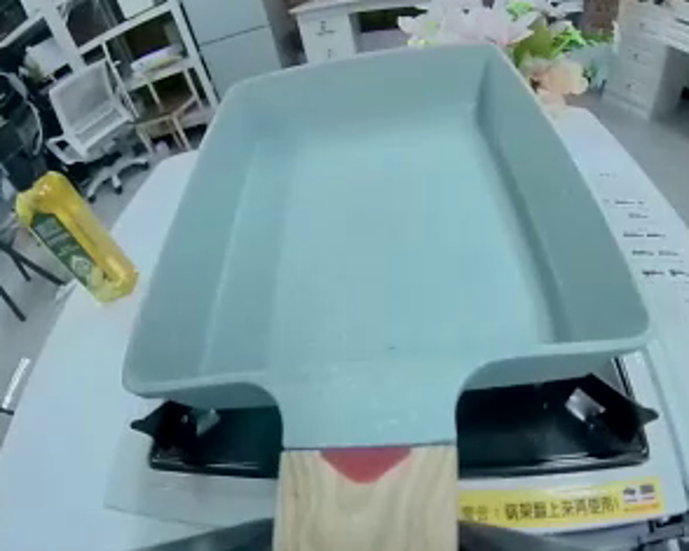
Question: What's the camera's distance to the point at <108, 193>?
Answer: 2.69 m

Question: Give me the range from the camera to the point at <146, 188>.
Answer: 0.55 m

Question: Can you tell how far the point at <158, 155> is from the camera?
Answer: 2.80 m

